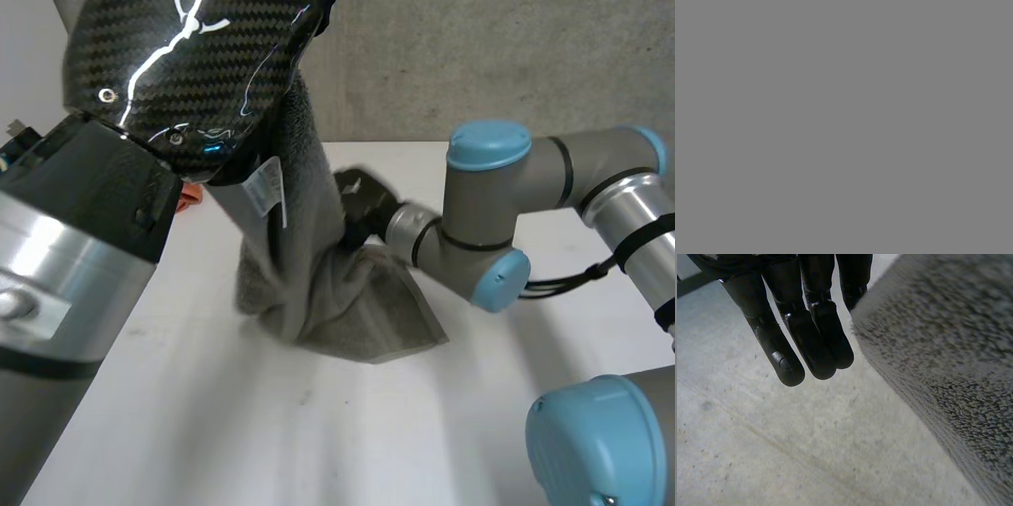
What's the camera's distance to the point at (928, 465)? No need to be exact.
=> ~73 cm
What's the camera's distance to the point at (813, 426)? No need to be exact.
=> ~79 cm
What's the camera's distance to the point at (794, 454)? No need to be exact.
=> ~73 cm
What's the camera's distance to the point at (720, 323)? No need to be exact.
=> ~110 cm
What's the camera's distance to the point at (730, 359)? No need to be exact.
=> ~96 cm
What's the camera's distance to the point at (747, 328)? No need to be exact.
=> ~109 cm
Work out how far the point at (712, 396) is from the camera's viewpoint. No need to be exact.
=> ~84 cm
How far apart, point to point, are the point at (730, 359) and the point at (794, 454)? No need to be exact.
=> ~56 cm
